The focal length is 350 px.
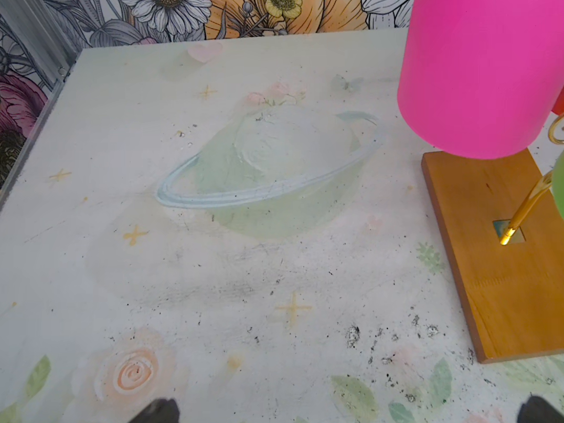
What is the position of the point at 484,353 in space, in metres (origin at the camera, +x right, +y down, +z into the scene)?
(0.160, 0.106, 0.254)

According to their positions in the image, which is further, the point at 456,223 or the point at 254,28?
the point at 254,28

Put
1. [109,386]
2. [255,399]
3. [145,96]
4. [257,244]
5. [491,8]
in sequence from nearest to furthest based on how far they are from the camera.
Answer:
[491,8] → [255,399] → [109,386] → [257,244] → [145,96]

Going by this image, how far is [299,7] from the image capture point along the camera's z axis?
0.569 metres

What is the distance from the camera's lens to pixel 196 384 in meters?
0.307

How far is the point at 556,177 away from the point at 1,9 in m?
0.690

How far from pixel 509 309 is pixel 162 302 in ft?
1.018

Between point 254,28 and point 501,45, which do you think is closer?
point 501,45

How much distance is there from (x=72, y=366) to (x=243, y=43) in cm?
45.5

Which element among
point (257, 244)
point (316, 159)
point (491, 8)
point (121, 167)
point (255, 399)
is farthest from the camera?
point (121, 167)

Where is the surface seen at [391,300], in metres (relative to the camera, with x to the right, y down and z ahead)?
(0.101, 0.077, 0.313)

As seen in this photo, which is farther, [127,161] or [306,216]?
[127,161]

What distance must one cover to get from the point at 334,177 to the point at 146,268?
0.211 metres

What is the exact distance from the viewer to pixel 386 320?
303mm

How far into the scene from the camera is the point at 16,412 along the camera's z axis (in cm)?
32.2

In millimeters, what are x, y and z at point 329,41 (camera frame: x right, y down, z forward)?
(78, -249, 556)

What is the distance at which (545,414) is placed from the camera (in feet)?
0.249

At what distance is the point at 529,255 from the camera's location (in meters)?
0.290

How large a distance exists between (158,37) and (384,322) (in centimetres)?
55.3

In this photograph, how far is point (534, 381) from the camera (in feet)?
0.830

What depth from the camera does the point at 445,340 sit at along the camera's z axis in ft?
0.932

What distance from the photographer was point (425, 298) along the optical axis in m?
0.307

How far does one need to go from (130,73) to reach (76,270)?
11.72 inches
